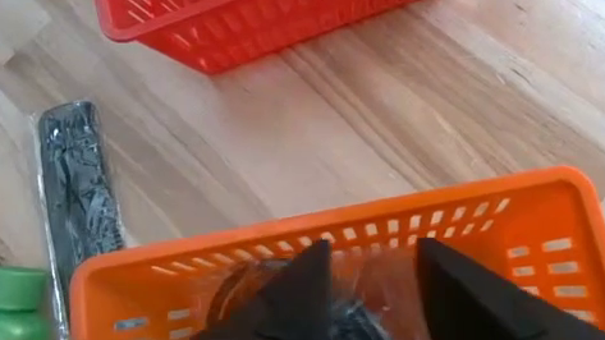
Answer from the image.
Input: Let me know the depth of point [285, 166]. Round it.
Output: 19cm
Input: Camera distance of point [397, 17]? Round it.
Output: 19cm
Input: How far away from the viewer does point [58, 252] sit? Round it.
Output: 20cm
Input: Which sits further from the lens, point [239, 15] or point [418, 104]?
Output: Point [418, 104]
Input: Find the distance between point [537, 93] and the camera. Round it.
Output: 17cm
Input: Tell me the distance from the viewpoint to point [498, 118]. Round it.
Output: 17cm
Input: Next, the distance between point [58, 252] and point [239, 15]. Round it.
Output: 13cm
